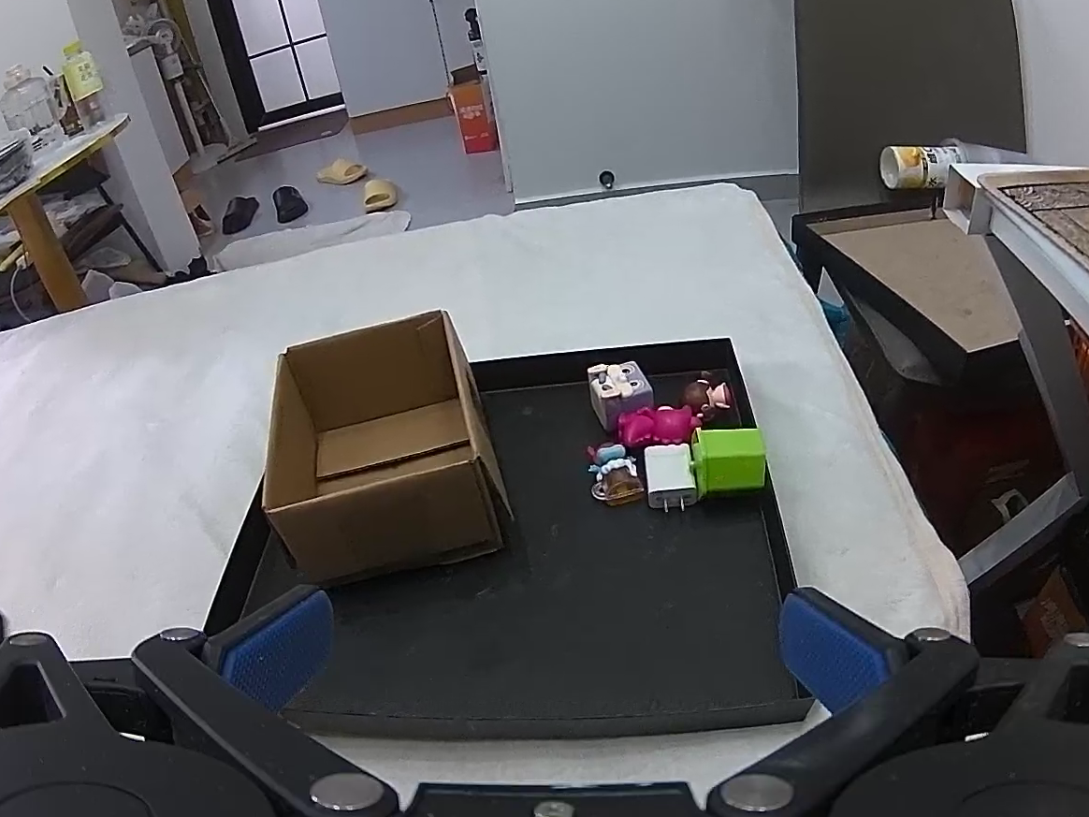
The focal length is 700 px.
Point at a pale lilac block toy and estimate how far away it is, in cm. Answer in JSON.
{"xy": [619, 389], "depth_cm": 57.3}
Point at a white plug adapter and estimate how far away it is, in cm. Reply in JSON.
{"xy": [671, 476], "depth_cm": 51.8}
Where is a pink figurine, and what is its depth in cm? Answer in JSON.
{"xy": [661, 425], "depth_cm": 55.0}
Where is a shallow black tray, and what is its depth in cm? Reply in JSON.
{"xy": [535, 649], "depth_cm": 44.9}
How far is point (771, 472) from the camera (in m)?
0.526
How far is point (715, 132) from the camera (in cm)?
174.9
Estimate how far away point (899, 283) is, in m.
0.731
